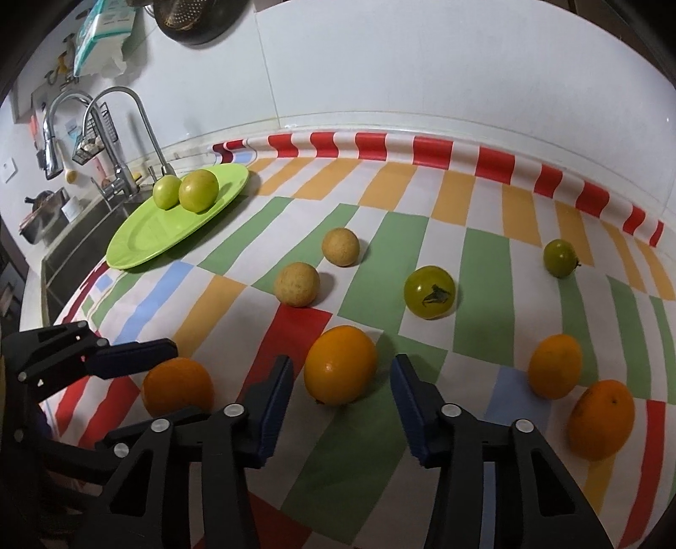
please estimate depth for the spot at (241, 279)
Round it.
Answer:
Looks like 7 inches.
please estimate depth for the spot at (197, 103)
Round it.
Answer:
Looks like 13 inches.
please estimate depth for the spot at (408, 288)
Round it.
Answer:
Looks like 6 inches.
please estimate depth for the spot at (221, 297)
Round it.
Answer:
Looks like 7 inches.
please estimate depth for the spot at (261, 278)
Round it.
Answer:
Looks like 7 inches.
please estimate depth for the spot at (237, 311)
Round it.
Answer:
Looks like 7 inches.
